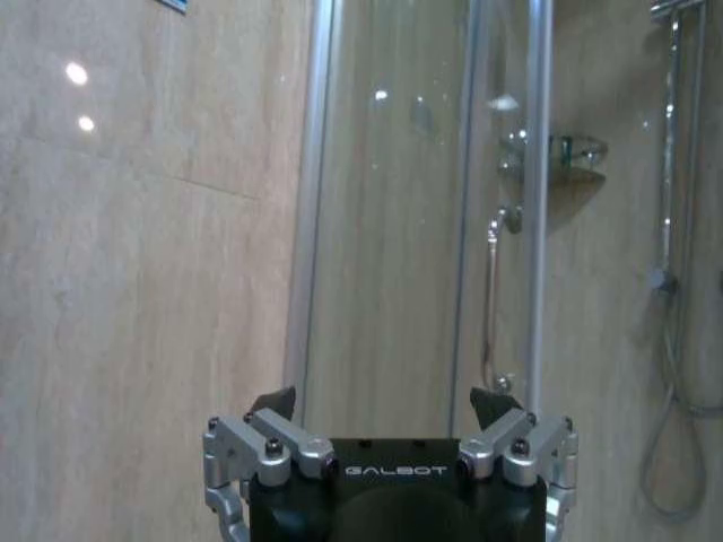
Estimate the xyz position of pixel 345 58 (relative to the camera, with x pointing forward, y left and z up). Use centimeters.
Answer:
(71.9, 4.1, 31.9)

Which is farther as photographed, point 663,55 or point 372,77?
point 663,55

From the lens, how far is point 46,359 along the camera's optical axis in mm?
504

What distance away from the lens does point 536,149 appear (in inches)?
15.77

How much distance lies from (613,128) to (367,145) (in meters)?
0.851

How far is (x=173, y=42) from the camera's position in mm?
593

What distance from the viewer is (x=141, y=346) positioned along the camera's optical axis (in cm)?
56.9

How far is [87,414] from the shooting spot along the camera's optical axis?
1.740 ft

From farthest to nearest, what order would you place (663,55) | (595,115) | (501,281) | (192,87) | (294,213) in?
(595,115), (663,55), (294,213), (192,87), (501,281)

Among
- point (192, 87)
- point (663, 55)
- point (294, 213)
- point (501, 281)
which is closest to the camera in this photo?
point (501, 281)

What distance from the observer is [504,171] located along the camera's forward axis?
41.6 centimetres

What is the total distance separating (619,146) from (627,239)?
0.207 m

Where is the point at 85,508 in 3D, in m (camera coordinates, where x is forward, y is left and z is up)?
(0.531, 0.411, -0.258)

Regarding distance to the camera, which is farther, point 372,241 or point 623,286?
point 623,286

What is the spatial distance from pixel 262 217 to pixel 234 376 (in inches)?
8.73

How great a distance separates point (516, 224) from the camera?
402 mm

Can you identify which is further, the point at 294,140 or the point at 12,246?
the point at 294,140

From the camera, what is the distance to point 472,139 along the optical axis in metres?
0.434

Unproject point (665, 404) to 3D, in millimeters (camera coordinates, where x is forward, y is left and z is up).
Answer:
(897, -738, -241)

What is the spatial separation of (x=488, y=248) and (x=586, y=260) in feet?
2.842

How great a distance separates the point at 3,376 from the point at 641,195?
135.0 centimetres

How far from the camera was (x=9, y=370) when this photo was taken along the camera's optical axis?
0.483 metres

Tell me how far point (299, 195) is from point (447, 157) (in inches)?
13.35
